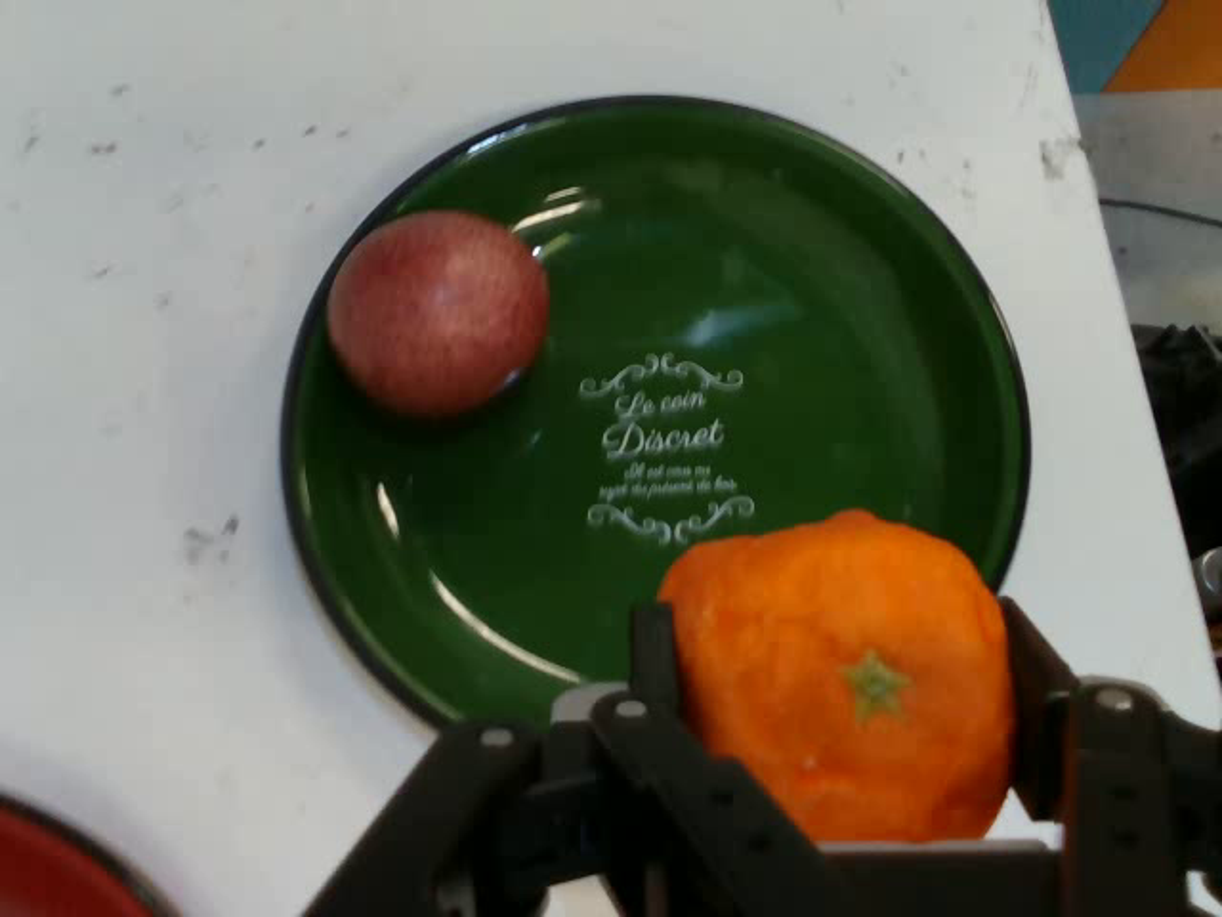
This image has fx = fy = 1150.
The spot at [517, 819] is 226mm above the tabletop.
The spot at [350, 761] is 0mm above the tabletop.
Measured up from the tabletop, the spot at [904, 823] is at 203mm.
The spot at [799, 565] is 195mm above the tabletop.
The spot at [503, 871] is 223mm above the tabletop.
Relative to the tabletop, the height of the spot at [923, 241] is 27mm.
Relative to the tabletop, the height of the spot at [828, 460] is 0mm.
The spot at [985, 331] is 27mm above the tabletop.
